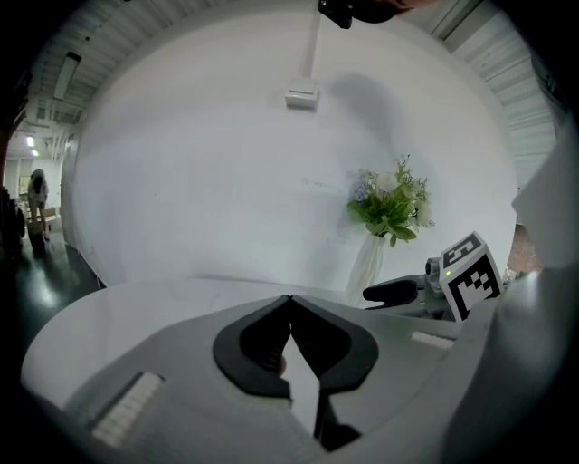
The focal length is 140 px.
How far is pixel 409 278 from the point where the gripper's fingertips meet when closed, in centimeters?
21.1

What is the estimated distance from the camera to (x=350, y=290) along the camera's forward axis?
1.015ft

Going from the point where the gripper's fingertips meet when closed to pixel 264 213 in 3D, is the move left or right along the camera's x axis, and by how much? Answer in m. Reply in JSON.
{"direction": "left", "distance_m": 0.077}

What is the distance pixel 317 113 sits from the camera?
31.9cm

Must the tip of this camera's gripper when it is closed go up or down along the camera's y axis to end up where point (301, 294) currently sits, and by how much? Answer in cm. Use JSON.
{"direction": "down", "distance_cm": 13.0}

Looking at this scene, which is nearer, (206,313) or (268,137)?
(206,313)

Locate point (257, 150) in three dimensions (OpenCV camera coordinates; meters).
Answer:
(-0.089, -0.229, 0.351)

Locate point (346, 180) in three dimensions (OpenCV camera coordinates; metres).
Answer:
(0.162, -0.141, 0.350)

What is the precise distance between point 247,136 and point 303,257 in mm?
397

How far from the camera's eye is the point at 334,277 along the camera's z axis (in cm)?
40.1

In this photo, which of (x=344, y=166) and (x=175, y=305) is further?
(x=344, y=166)

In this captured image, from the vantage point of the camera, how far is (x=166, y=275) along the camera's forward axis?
1.485 ft

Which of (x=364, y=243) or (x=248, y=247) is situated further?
(x=248, y=247)

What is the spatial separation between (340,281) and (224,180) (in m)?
0.472

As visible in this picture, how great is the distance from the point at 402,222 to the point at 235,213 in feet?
1.361

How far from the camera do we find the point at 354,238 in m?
0.376

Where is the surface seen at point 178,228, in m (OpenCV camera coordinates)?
(-0.394, -0.009, 0.411)

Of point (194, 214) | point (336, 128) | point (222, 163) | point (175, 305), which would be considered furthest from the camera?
point (194, 214)

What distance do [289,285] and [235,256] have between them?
0.192 meters

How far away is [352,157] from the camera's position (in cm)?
33.6

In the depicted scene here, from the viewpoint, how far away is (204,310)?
249 millimetres

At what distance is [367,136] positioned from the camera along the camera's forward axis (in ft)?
1.050

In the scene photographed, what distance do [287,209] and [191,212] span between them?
321mm

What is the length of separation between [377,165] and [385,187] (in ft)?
0.655

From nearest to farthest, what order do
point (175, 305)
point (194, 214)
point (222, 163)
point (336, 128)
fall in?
point (175, 305), point (336, 128), point (222, 163), point (194, 214)

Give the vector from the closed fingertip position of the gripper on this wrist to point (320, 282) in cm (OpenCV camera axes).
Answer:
(9.2, 10.7, 29.7)

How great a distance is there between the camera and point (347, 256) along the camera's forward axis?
38.7cm
